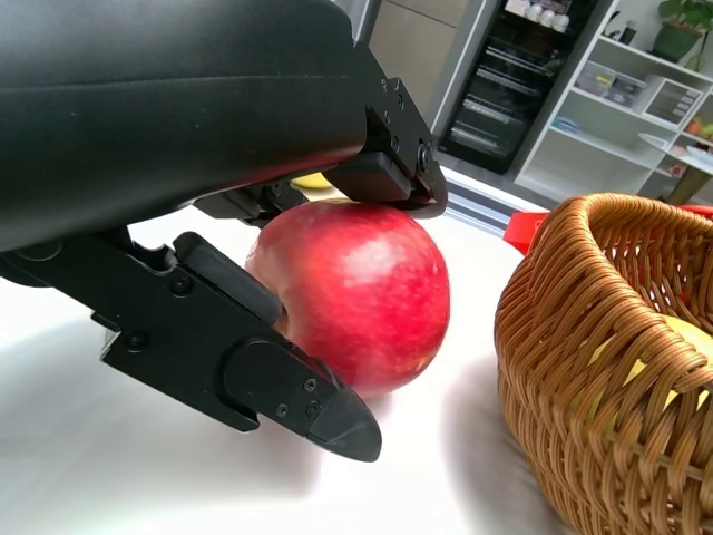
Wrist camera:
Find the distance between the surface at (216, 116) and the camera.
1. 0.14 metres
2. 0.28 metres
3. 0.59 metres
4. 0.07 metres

4

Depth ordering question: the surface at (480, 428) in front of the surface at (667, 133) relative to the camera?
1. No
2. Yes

2

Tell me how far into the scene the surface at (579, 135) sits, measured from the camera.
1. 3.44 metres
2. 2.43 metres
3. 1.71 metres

1

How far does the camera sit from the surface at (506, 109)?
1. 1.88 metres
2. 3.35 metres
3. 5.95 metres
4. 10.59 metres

2

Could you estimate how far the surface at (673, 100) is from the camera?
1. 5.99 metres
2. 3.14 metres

2

